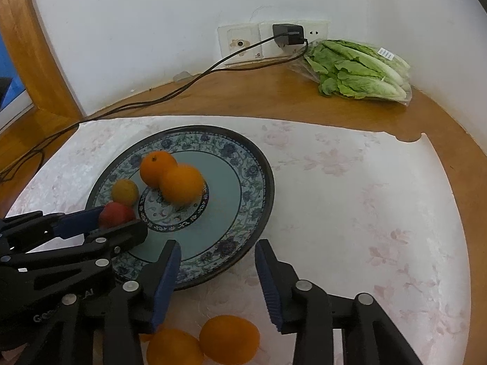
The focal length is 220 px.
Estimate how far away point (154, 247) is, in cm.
16.0
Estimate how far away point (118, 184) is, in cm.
17.9
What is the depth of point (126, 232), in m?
0.137
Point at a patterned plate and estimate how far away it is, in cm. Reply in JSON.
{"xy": [215, 230], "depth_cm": 16.1}
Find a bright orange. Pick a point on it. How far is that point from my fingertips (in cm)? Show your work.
Where the fingertips would meet: at (219, 249), depth ≈ 12.9 cm
Bright orange: at (157, 162), depth ≈ 18.2 cm
Forward = object depth - fingertip depth = 18.2 - 12.9 = 5.3 cm
Right of the fingertips ≈ -5.3 cm
Down from the fingertips ≈ -6.0 cm
Distance = sqrt(forward^2 + right^2 + down^2) = sqrt(5.3^2 + (-5.3)^2 + (-6.0)^2) = 9.6 cm
